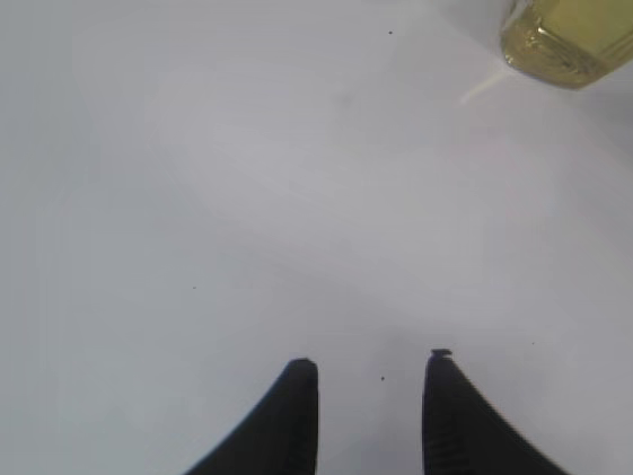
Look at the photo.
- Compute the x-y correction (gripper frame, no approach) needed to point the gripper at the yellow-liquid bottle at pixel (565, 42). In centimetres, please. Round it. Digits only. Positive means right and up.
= (10, 7)
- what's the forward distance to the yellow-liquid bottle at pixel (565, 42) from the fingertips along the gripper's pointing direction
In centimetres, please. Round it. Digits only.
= 19
